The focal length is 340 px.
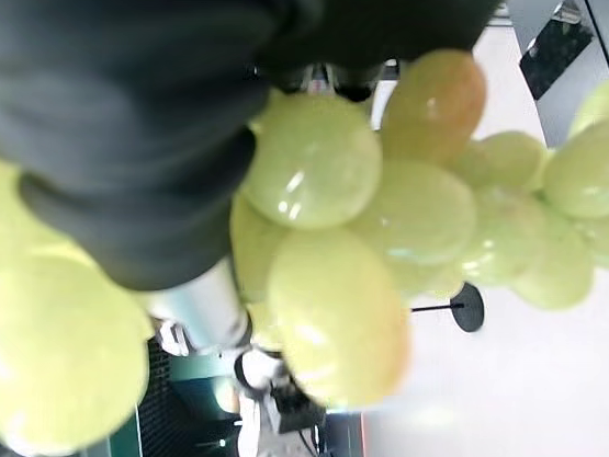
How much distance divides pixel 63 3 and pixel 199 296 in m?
0.05

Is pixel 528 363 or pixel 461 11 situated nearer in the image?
pixel 461 11

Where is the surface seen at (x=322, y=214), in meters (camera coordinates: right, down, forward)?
(0.003, -0.003, 0.069)

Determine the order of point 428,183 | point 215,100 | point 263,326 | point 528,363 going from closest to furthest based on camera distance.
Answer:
point 215,100 → point 428,183 → point 263,326 → point 528,363

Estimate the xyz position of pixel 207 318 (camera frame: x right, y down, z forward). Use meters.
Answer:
(-0.022, 0.021, 0.077)

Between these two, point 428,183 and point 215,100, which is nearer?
point 215,100

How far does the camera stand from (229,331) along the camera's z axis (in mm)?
84

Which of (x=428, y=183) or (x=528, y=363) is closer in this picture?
(x=428, y=183)

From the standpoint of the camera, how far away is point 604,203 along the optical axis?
85 millimetres

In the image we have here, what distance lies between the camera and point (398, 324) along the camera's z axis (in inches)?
3.02

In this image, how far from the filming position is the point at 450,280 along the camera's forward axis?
0.09 meters

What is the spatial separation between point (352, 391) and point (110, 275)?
0.06 metres

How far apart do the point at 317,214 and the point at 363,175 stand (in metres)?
0.01

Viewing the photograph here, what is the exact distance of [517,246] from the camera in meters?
0.09

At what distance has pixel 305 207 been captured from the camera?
6.8 cm

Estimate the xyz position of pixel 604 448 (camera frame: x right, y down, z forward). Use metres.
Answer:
(0.818, 0.602, 0.915)

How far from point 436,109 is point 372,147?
0.02 meters

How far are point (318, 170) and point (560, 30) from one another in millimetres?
861

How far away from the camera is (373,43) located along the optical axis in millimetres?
75

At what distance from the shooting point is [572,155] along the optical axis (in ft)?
0.29

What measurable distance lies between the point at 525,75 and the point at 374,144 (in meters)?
0.91

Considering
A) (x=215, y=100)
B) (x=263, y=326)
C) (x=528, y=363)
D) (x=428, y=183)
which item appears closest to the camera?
(x=215, y=100)

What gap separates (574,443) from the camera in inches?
38.94
